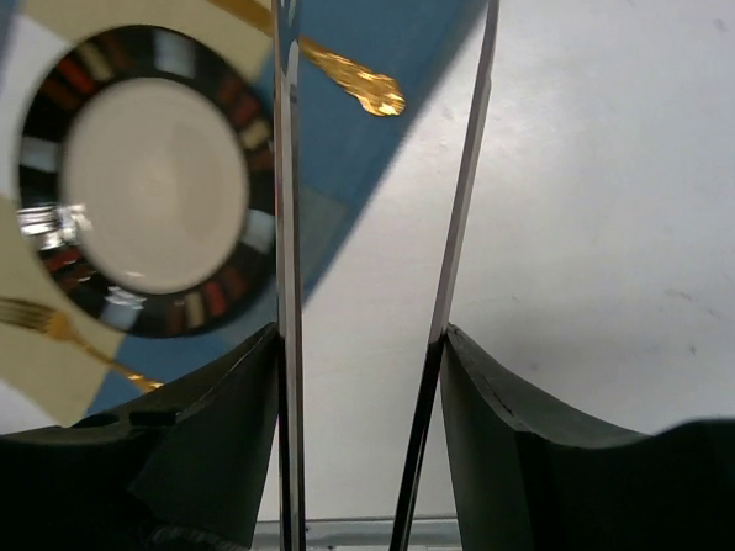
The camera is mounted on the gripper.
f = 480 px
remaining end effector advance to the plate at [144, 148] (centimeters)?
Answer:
22.2 cm.
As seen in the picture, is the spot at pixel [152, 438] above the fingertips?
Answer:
No.
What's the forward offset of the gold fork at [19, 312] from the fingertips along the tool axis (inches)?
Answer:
6.2 in.
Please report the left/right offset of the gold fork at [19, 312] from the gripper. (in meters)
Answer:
0.311 m left.
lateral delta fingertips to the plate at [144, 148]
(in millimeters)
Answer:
174 mm left.
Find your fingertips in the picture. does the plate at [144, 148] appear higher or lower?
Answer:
Higher.
